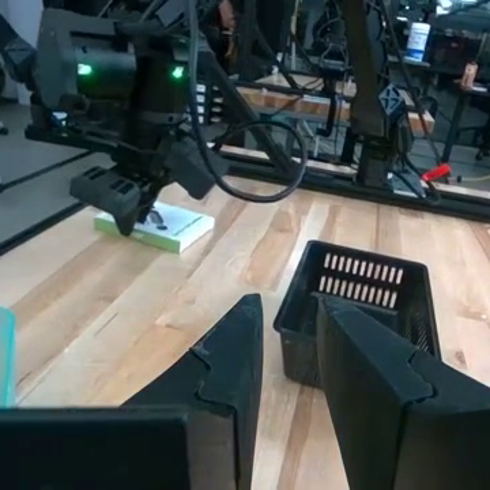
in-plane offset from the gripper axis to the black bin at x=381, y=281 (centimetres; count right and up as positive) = 10.7, -12.8
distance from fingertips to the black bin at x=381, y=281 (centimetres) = 33.0
